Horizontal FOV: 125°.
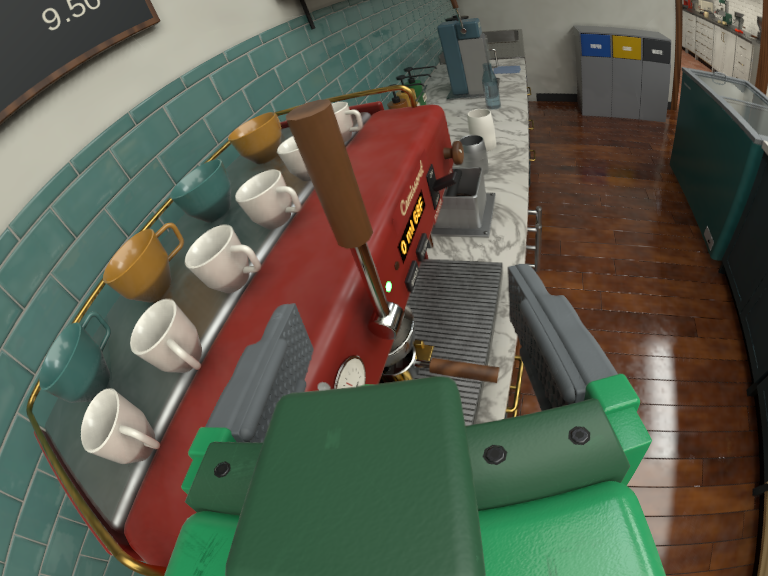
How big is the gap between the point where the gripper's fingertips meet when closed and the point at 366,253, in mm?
112

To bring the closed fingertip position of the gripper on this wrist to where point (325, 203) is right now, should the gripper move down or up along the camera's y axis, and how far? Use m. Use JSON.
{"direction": "up", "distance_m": 0.064}

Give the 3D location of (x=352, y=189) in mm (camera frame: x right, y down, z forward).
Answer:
(-20, -62, 214)

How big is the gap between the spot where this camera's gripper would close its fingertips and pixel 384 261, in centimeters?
20.5

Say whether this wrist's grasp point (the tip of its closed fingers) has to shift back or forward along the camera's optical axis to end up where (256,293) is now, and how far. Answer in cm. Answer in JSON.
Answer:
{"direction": "forward", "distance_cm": 18.3}

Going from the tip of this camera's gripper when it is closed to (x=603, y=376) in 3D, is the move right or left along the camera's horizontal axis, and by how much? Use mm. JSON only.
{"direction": "right", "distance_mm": 50}

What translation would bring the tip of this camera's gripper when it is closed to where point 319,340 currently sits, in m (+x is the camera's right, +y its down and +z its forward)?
(-0.062, 0.032, 0.124)

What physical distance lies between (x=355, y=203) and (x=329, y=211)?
0.058 ft

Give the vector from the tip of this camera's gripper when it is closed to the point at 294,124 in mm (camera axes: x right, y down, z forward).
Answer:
(-58, -100, 17)

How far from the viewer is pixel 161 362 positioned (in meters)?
0.264

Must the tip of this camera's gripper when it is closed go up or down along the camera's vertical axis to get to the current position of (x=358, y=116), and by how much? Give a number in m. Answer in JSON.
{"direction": "up", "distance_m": 0.263}

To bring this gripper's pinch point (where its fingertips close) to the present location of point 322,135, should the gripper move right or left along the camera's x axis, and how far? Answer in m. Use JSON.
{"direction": "left", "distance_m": 0.043}

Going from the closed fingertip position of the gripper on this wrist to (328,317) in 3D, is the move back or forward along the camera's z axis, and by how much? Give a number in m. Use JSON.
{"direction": "forward", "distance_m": 0.137}

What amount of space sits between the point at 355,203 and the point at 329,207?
17mm

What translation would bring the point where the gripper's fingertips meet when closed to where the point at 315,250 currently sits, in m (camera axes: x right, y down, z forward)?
(-0.079, -0.049, 0.199)

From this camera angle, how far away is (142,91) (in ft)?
1.638

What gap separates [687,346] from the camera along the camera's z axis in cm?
130.0

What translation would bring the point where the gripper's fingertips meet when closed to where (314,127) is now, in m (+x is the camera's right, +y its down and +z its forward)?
(-0.047, -0.097, 0.017)

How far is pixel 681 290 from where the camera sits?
1491 millimetres

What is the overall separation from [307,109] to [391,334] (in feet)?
0.699
